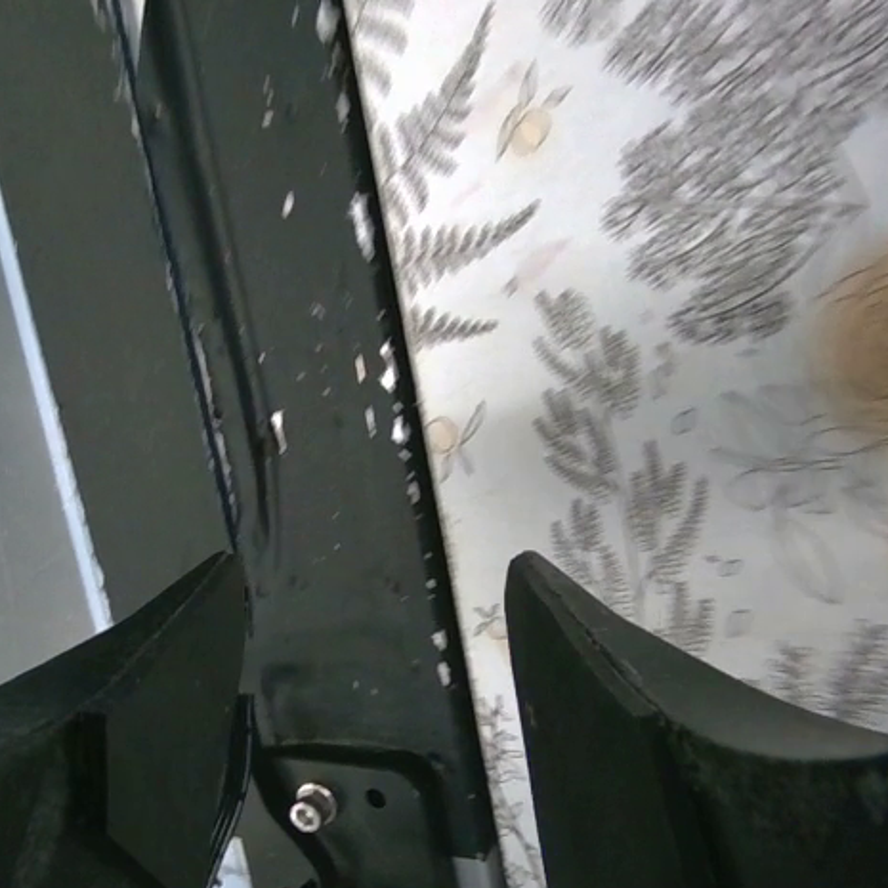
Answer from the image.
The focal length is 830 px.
Input: Are the gripper and the black rail at <306, 480> aligned to within 40 mm?
A) Yes B) No
Output: B
Input: tcp to the black rail at <306, 480> along the approach axis, how far
A) 28 mm B) 62 mm C) 13 mm
Output: B
